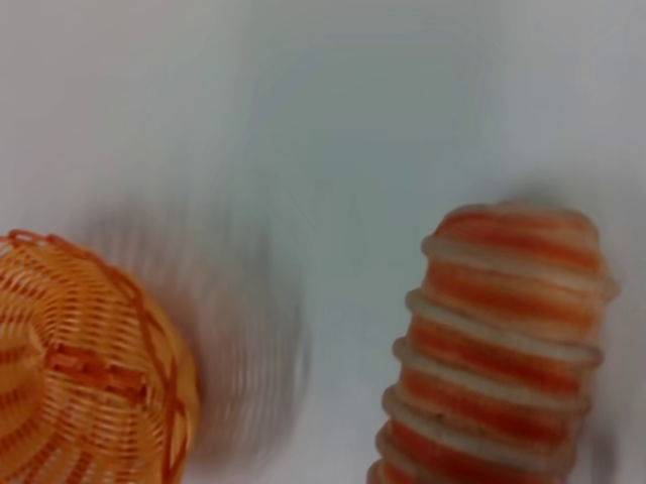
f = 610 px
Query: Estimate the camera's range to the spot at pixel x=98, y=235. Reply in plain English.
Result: In this image, the depth of the spot at pixel x=98, y=235 is roughly 36.0 centimetres.
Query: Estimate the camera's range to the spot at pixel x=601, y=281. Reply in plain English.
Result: In this image, the depth of the spot at pixel x=601, y=281 is roughly 19.5 centimetres.
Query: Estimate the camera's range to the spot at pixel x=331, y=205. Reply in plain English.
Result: In this image, the depth of the spot at pixel x=331, y=205 is roughly 27.7 centimetres.
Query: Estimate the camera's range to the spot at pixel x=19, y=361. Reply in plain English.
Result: In this image, the depth of the spot at pixel x=19, y=361 is roughly 34.7 centimetres.
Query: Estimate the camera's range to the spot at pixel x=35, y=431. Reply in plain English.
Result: In this image, the depth of the spot at pixel x=35, y=431 is roughly 33.4 centimetres.
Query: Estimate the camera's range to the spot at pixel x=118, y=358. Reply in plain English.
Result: In this image, the depth of the spot at pixel x=118, y=358 is roughly 31.9 centimetres.
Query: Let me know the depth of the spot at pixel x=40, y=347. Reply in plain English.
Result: The range from the camera to the spot at pixel x=40, y=347 is 34.5 centimetres.
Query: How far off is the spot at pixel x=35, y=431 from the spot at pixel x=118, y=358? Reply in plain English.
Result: As the crow flies, the spot at pixel x=118, y=358 to the spot at pixel x=35, y=431 is 6.7 centimetres.
